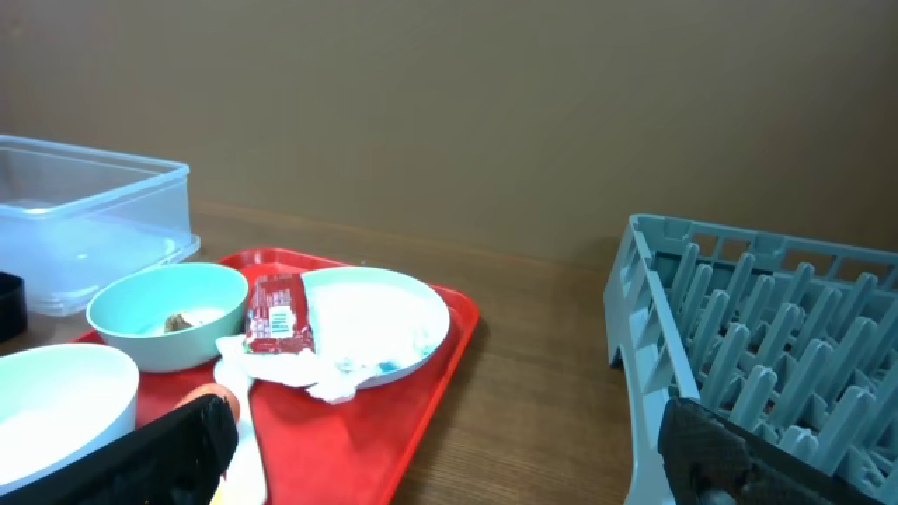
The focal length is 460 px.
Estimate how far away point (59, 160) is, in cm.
57.4
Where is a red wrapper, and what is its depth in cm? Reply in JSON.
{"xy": [278, 330], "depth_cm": 36.3}
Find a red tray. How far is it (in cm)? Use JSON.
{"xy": [338, 449], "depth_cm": 31.1}
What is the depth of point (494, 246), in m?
0.639
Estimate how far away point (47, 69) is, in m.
0.704
